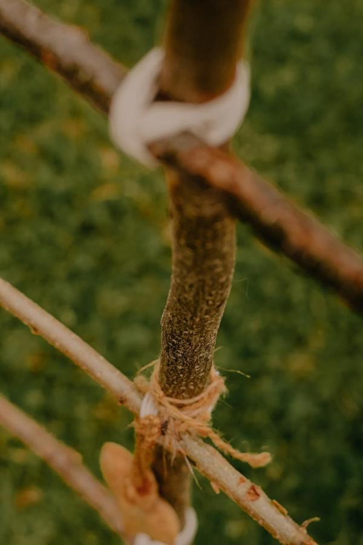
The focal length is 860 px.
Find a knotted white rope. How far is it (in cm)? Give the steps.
Pixel: (172, 115)
Edge pixels: (109, 115), (247, 105)
Size in pixels = sqrt((247 - 109)^2 + (115 - 105)^2) = 138 px
Physical size ≈ 5.0 cm
Depth = focal length * physical size / size in pixels = 860 * 5.0 / 138 = 31.2 cm
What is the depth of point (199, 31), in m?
0.292
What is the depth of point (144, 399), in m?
0.457
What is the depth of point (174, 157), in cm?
30.4
